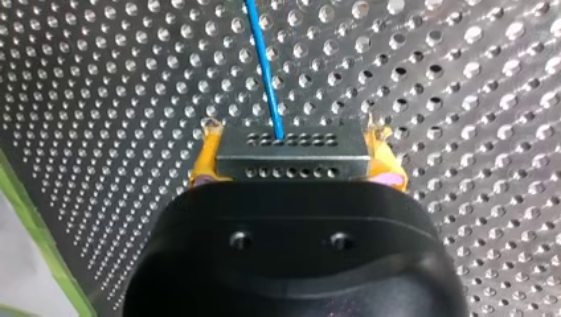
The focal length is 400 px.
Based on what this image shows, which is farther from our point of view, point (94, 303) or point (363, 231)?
point (94, 303)

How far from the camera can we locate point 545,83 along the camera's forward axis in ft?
0.71

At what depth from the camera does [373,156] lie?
0.12 metres

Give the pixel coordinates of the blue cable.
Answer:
[266, 66]

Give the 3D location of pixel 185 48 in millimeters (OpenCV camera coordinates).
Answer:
(-67, -82, 284)

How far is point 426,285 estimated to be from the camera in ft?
0.22

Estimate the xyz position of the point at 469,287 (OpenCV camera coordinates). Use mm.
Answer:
(148, 98, 312)

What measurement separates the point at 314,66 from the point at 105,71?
0.579ft

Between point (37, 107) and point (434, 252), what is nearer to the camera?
point (434, 252)

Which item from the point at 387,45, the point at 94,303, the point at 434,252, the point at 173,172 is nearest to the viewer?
the point at 434,252

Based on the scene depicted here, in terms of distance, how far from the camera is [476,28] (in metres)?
0.21

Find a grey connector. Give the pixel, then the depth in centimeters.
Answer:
(290, 156), 11.0 centimeters

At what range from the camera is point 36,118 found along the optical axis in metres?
0.39

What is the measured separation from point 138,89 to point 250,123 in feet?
0.33

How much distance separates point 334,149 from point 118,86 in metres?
0.27

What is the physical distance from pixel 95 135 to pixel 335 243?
1.140ft

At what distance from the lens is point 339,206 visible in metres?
0.08

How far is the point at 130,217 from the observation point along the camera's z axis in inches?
16.74

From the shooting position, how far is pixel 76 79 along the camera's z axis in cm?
33.9
